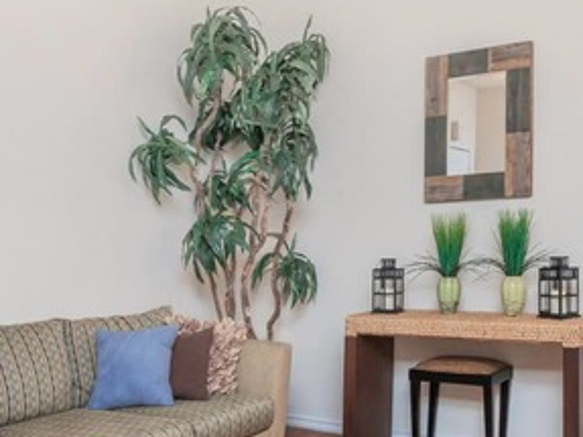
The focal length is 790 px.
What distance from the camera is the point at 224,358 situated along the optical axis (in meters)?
3.67

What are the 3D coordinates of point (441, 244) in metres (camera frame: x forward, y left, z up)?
(4.12, -0.78, -0.14)

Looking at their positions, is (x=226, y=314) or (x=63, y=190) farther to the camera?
(x=226, y=314)

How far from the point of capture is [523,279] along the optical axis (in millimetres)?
3916

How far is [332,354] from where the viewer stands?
464 cm

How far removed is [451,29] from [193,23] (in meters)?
1.48

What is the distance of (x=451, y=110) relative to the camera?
14.1 feet

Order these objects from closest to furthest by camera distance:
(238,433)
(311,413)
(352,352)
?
(238,433) < (352,352) < (311,413)

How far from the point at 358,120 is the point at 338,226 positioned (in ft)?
2.03

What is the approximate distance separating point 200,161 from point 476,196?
1.54 meters

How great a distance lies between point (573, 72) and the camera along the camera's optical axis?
400cm

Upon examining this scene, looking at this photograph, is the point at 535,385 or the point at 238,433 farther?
the point at 535,385

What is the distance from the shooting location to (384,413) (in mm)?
4282

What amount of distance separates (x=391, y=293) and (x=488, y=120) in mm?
1035

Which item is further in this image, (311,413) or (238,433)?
(311,413)

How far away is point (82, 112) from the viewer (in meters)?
4.00

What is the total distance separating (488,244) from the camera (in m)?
4.16

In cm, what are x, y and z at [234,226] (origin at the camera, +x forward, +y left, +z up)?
(435, 31, -5)

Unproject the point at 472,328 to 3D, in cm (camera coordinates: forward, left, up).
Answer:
(367, -84, -51)

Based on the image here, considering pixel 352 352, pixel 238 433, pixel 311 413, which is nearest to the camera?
pixel 238 433

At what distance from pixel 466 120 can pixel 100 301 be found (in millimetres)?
2145

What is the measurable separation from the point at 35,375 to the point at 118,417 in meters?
0.40

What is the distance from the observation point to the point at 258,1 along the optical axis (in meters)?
5.01
